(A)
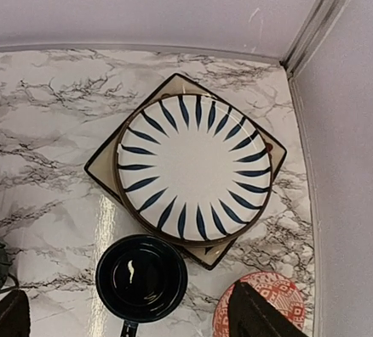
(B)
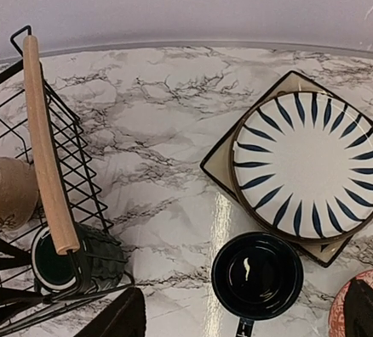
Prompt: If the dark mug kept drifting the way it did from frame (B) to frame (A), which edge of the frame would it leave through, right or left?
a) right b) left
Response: b) left

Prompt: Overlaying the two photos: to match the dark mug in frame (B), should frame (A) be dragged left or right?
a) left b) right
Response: b) right

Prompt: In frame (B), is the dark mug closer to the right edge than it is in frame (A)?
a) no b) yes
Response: b) yes

